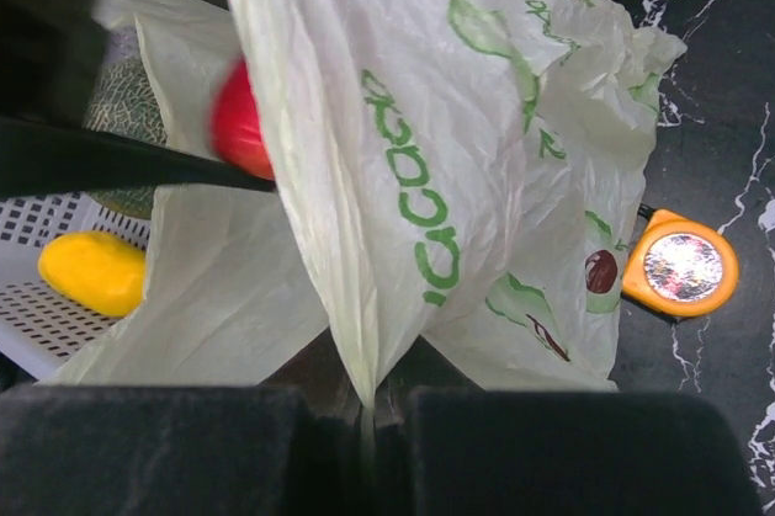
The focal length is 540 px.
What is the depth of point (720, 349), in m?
0.312
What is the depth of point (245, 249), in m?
0.245
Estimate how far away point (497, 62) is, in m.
0.131
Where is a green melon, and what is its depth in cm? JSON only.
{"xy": [125, 106], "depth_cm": 35.2}
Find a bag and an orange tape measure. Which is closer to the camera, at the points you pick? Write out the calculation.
Bag: pixel (455, 78), depth ≈ 12.5 cm
Orange tape measure: pixel (683, 266), depth ≈ 31.0 cm
Comparison: 12.5 < 31.0
Answer: bag
